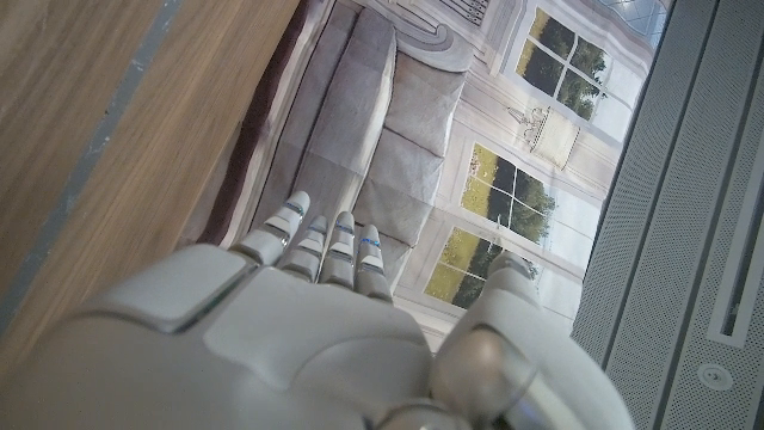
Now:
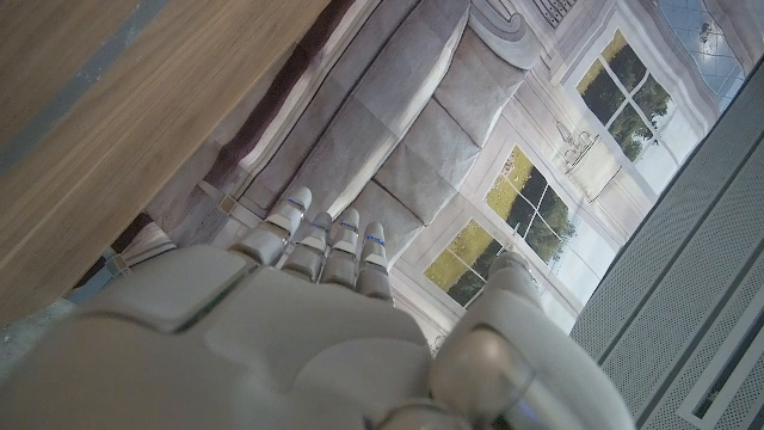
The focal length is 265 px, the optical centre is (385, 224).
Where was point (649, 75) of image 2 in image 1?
[579, 38]
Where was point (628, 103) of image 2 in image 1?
[567, 69]
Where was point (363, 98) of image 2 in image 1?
[318, 150]
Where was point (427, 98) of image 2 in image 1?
[379, 130]
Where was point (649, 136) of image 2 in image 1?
[597, 92]
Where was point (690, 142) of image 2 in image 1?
[636, 85]
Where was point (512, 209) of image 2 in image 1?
[490, 204]
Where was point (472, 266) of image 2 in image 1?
[467, 270]
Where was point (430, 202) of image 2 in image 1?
[410, 224]
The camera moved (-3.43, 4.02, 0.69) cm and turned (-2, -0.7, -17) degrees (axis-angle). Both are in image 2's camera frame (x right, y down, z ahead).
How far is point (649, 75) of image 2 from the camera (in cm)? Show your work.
In image 1: (579, 38)
Lens distortion: small, but non-square pixels can throw off triangulation
Depth by eye: about 65.4 cm
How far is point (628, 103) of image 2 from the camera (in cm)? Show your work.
In image 1: (567, 69)
Lens distortion: small, but non-square pixels can throw off triangulation
Depth by eye: about 65.6 cm
